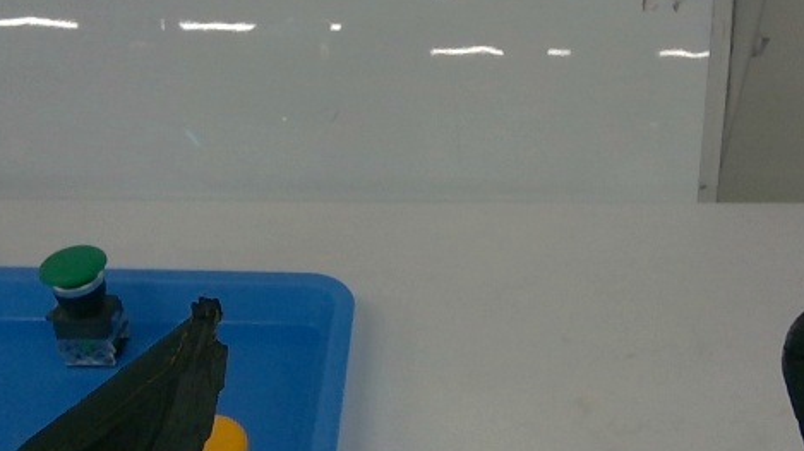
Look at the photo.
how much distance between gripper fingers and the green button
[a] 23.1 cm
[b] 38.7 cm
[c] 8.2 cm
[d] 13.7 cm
b
